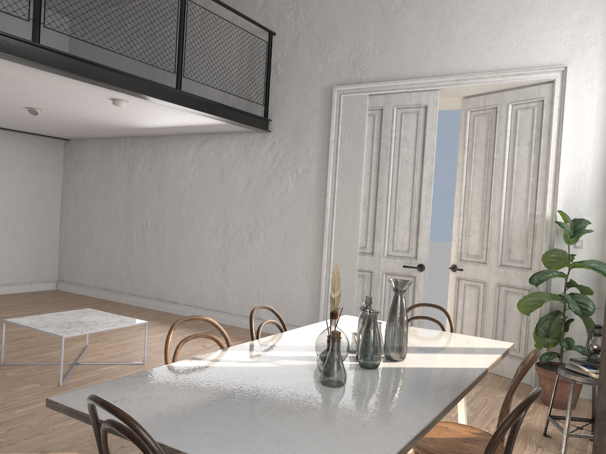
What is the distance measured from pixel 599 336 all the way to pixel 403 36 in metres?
3.57

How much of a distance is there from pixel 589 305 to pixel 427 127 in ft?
7.56

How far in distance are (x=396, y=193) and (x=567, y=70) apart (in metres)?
1.94

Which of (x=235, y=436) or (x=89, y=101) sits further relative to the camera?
(x=89, y=101)

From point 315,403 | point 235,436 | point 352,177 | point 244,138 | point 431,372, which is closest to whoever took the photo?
point 235,436

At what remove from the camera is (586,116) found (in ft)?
15.2

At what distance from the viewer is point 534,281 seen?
14.3 feet

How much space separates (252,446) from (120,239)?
688cm

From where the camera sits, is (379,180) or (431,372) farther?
(379,180)

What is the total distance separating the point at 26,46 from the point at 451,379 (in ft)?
12.1

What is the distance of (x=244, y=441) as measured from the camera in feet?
4.97

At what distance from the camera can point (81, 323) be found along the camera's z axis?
180 inches

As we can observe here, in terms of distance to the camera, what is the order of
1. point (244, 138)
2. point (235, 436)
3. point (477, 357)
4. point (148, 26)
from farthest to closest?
point (148, 26), point (244, 138), point (477, 357), point (235, 436)

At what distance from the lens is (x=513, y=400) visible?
4421mm

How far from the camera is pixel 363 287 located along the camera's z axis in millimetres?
5796

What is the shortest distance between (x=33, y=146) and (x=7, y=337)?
12.5ft

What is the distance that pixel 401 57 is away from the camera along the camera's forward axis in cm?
554

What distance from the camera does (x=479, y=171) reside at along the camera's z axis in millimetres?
5429

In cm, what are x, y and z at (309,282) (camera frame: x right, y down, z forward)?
(7, 60, 612)

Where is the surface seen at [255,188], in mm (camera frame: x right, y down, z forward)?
(-593, -532, 6538)

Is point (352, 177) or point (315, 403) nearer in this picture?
point (315, 403)

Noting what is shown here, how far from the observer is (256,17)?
21.5 ft

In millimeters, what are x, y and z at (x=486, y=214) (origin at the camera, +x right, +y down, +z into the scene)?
(1866, -176, 5345)
